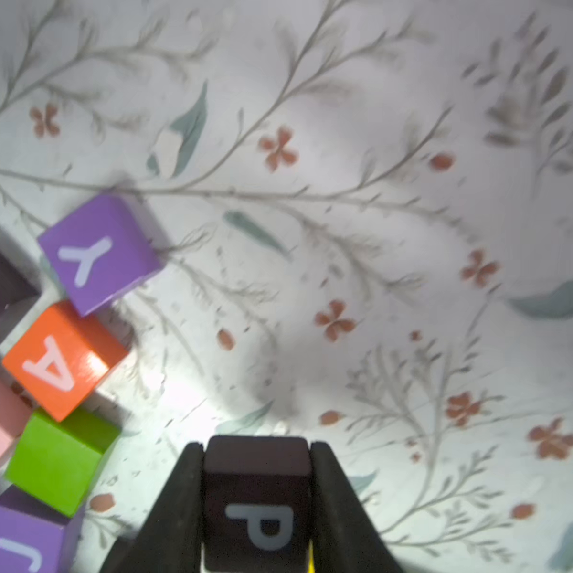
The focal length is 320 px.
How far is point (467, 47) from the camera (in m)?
0.111
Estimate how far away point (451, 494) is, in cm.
12.7
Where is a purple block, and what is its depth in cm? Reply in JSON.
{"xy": [96, 247], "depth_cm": 10.9}
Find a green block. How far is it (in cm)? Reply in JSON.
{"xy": [61, 452], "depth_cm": 11.7}
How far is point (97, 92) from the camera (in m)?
0.119
